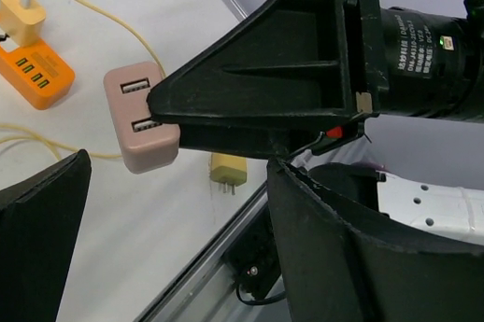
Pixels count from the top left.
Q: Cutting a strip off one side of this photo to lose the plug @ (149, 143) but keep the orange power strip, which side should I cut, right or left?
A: right
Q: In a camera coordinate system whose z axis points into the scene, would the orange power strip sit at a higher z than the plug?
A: yes
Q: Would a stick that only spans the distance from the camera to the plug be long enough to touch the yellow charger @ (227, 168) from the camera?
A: no
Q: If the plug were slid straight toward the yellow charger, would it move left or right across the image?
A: right
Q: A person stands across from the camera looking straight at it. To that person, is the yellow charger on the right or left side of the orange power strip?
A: left
